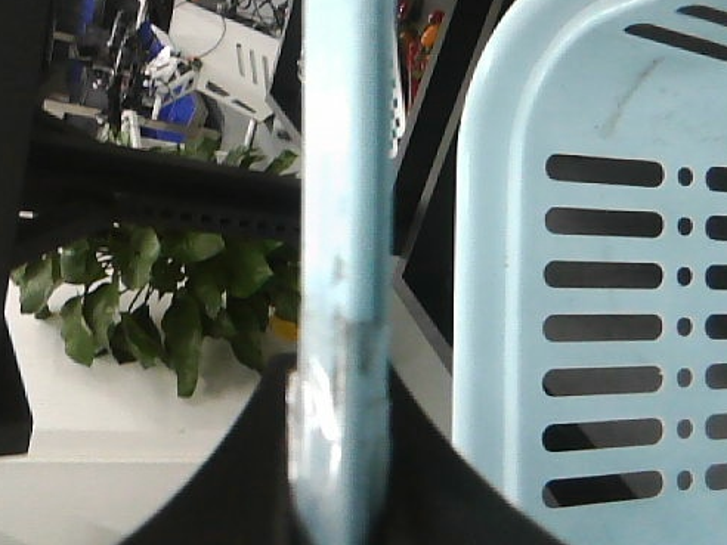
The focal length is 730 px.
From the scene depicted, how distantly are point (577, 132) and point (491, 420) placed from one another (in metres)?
0.09

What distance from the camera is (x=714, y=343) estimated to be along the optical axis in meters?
0.27

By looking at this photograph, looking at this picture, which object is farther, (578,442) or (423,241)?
(423,241)

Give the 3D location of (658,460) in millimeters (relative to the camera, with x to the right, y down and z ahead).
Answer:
(98, 62, 257)

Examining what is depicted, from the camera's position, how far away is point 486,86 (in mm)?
215

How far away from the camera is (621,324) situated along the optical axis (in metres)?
0.25

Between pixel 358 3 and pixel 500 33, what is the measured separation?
0.14 meters

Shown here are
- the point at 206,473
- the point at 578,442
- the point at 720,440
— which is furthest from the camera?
the point at 720,440

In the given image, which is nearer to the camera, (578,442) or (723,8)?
(723,8)

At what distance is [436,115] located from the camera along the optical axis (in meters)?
1.01

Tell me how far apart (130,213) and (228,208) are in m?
0.12

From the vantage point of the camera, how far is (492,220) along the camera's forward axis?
22.7cm

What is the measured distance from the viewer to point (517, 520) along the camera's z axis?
75mm

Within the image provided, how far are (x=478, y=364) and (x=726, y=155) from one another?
117mm

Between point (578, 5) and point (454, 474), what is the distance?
0.515 ft

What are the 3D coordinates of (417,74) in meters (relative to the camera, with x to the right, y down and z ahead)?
(0.082, -0.301, 1.099)

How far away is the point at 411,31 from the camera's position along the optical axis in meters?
1.16

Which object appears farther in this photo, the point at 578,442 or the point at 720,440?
the point at 720,440

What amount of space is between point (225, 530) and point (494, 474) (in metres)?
0.17

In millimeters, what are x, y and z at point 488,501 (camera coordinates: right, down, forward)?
(13, 23, 77)

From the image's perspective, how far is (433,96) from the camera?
996mm

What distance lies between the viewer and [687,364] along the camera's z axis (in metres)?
0.26

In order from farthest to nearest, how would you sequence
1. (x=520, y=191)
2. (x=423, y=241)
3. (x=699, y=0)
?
(x=423, y=241) > (x=520, y=191) > (x=699, y=0)
